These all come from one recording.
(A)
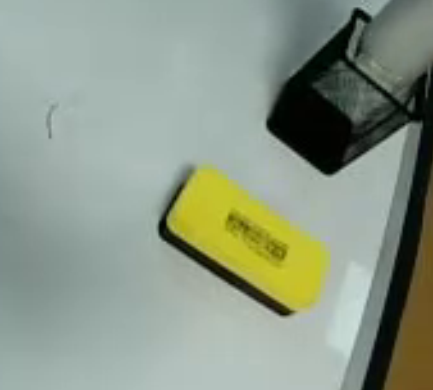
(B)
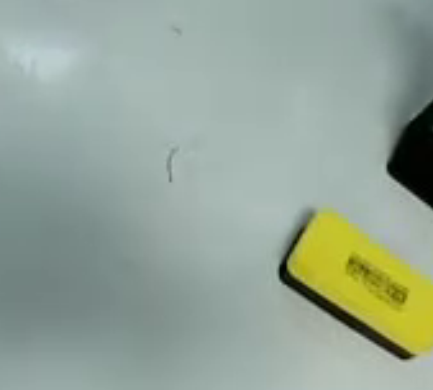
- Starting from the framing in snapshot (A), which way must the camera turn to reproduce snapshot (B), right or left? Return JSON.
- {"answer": "left"}
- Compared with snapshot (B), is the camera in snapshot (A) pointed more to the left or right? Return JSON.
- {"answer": "right"}
